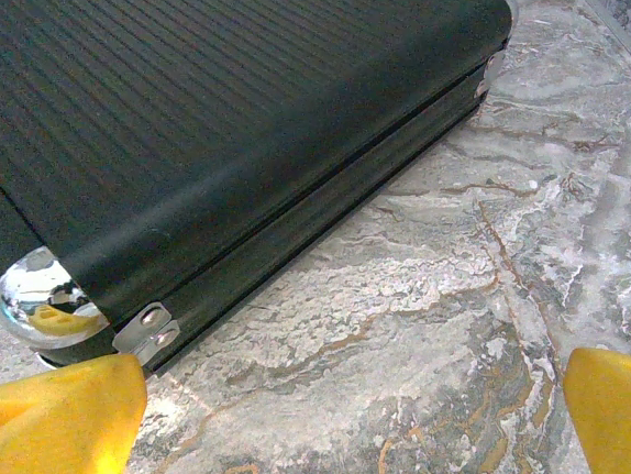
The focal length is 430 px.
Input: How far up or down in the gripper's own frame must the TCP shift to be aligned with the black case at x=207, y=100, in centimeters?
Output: You'd move 4.8 centimeters up.
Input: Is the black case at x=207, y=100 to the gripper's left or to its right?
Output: The black case at x=207, y=100? left.
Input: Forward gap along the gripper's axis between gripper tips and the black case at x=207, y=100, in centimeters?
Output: That'd be 5.6 centimeters.
